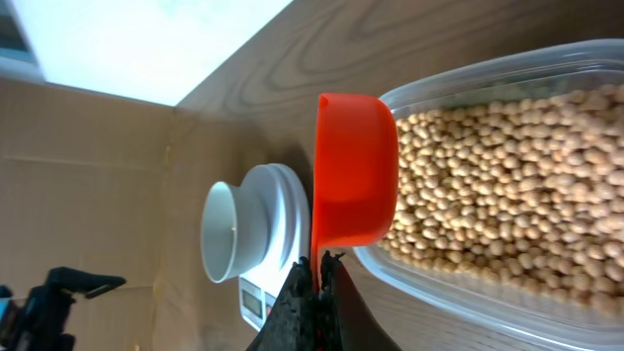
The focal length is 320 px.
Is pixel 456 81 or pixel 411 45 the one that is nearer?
pixel 456 81

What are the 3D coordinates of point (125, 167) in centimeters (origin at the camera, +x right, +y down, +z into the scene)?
(-59.8, -2.5, 101.4)

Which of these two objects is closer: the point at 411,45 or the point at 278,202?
the point at 411,45

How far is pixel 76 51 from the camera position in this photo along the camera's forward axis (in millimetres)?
700

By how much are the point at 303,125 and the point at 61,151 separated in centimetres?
88.4

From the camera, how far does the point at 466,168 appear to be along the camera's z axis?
17.6cm

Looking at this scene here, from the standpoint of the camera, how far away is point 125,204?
1.013 m

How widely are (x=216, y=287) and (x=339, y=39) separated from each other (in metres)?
0.491

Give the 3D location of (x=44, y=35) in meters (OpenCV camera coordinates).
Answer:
(-0.539, -0.282, 0.631)

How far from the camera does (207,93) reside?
77.9 centimetres

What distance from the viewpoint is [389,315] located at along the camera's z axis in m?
0.273

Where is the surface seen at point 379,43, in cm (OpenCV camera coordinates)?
(6.5, -12.8, 31.1)

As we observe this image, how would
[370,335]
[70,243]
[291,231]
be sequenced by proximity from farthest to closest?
[70,243] > [291,231] > [370,335]

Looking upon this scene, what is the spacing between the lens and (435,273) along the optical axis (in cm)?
17.5

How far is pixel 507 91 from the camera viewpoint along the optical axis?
0.156 metres

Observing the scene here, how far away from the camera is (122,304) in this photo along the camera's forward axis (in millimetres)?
1014

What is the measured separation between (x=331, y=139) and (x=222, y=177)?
0.569 m

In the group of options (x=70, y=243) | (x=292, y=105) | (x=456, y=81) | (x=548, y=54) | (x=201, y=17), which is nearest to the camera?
(x=548, y=54)

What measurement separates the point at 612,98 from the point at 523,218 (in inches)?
2.46

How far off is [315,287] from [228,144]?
1.887 ft

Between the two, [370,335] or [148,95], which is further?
[148,95]

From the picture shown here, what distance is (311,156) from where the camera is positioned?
1.269 feet

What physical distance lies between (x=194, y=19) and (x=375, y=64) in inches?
14.69
